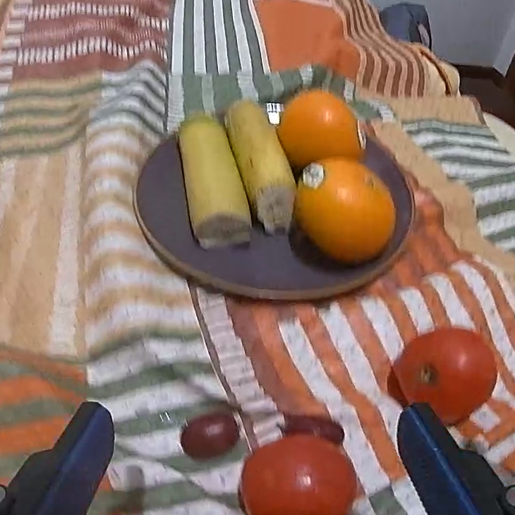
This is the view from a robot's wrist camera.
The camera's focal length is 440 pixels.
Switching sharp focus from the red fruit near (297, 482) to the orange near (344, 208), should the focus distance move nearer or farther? farther
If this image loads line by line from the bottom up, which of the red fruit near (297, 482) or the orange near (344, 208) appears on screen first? the red fruit
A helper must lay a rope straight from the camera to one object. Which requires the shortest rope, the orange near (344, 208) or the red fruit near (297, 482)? the red fruit
